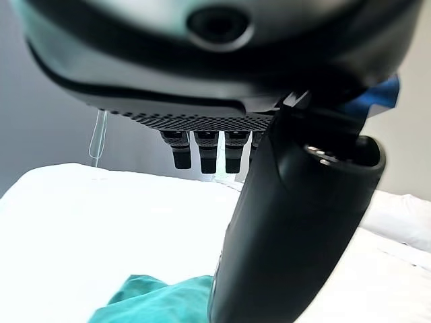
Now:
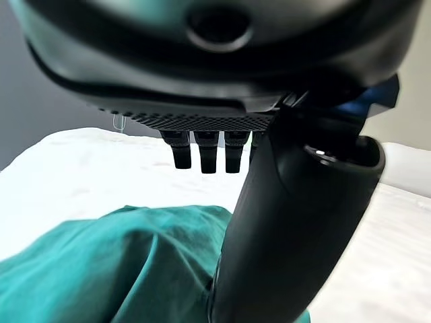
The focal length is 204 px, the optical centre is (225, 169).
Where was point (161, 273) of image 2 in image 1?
out of view
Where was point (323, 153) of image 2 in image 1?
on the gripper
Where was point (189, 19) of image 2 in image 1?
on the gripper
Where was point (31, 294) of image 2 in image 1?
out of view
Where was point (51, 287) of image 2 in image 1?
out of view
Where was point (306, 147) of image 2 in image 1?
on the gripper
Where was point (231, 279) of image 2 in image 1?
on the gripper
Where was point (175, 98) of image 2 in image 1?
on the gripper
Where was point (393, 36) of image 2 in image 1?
on the gripper
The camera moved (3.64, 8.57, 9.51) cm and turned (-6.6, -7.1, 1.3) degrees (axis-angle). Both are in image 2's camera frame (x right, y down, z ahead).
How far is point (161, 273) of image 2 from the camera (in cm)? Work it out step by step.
Same point in image 1: out of view, so can't triangulate
Depth by eye ≈ 10.1 cm
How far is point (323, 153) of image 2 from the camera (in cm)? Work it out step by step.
Same point in image 1: it moves with the camera, so can't triangulate
Depth by eye ≈ 5.9 cm
